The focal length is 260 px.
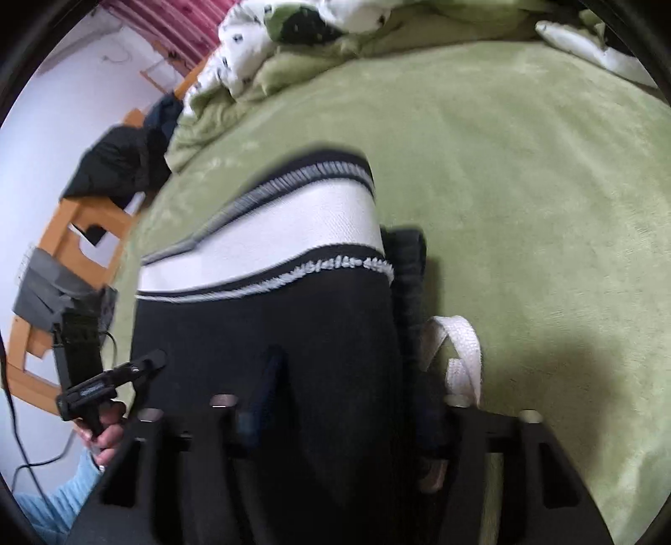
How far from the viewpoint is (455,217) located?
14.3 centimetres

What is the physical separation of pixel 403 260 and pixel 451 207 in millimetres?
64

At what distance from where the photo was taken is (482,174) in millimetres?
144

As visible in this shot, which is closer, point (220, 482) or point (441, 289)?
point (220, 482)

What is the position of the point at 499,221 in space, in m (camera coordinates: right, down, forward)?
(0.092, -0.037, 0.126)

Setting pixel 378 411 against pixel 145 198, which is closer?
pixel 378 411

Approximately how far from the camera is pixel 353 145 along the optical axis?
231 millimetres

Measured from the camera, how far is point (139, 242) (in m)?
0.649

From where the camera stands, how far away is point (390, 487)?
0.071 m

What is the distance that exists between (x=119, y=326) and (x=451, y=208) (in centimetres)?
68.6

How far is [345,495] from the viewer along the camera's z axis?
0.238ft

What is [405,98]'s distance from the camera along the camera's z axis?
0.229 metres

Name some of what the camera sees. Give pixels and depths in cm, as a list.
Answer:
- pants (294, 327): 12.1 cm

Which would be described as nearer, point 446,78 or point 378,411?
point 378,411

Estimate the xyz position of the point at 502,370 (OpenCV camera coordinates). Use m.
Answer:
(0.074, 0.039, 0.097)

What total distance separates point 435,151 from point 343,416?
19.1 cm

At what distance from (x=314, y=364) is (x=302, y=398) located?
1.6 centimetres

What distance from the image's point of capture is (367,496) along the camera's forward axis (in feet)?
0.228
